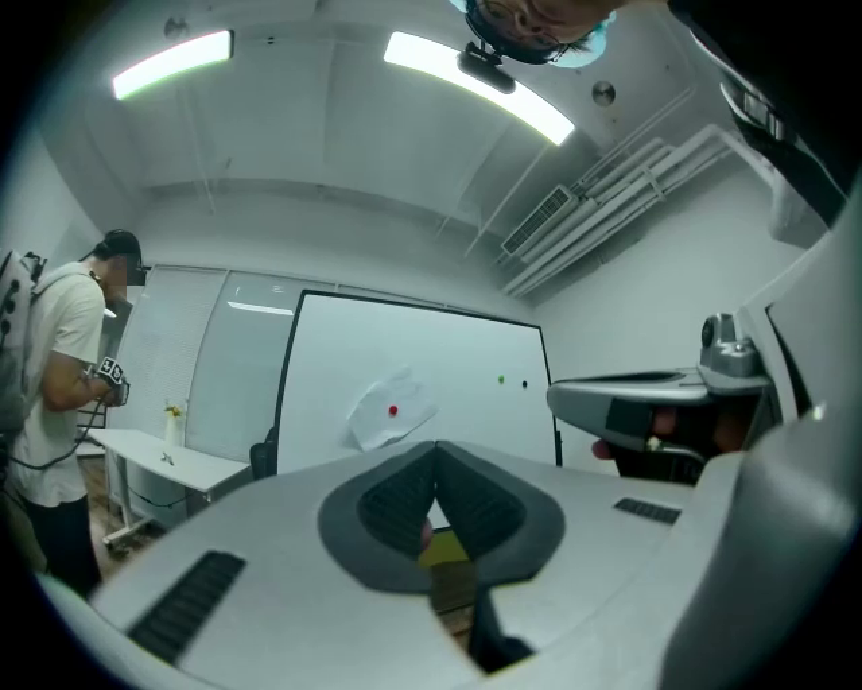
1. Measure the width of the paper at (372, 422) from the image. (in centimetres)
Approximately 19.9cm.
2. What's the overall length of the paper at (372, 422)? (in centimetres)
29.6cm end to end.
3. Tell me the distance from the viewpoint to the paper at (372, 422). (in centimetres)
That's 63.2cm.
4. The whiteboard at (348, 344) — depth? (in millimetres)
The camera is 697mm from the whiteboard at (348, 344).
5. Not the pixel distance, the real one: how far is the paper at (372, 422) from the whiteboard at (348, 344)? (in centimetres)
About 28.6cm, straight-line.
